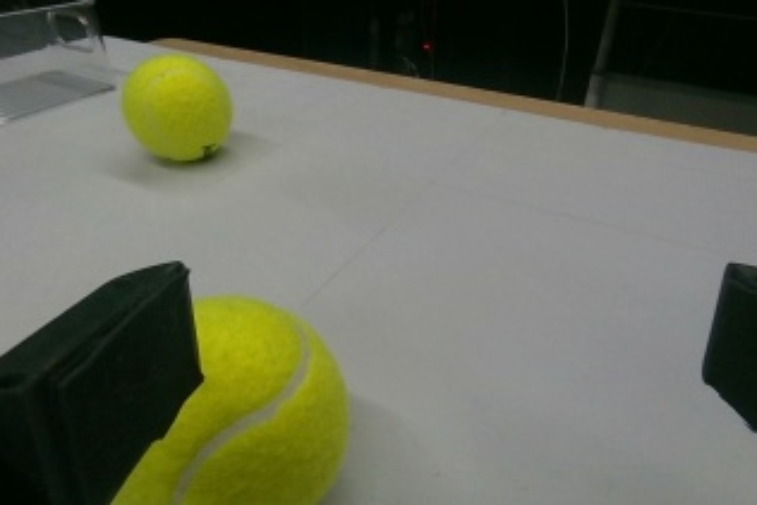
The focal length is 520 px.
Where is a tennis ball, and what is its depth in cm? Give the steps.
Pixel: (176, 96)
Endpoints: (123, 108), (231, 108)
Span in the image = 231 - 123 = 108 px
Physical span: about 6.2 cm
Distance = focal length * physical span / span in the image = 520 * 6.2 / 108 = 29.9 cm
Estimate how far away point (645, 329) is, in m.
0.218
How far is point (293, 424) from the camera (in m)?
0.120
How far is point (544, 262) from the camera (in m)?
0.256
